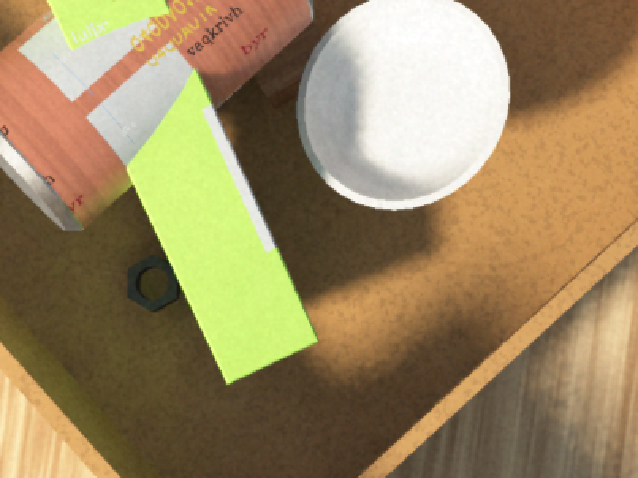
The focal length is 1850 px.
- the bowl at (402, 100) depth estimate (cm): 70
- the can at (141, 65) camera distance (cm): 64
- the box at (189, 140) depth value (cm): 65
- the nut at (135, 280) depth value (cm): 72
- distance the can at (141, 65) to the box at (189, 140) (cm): 3
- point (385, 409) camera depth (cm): 72
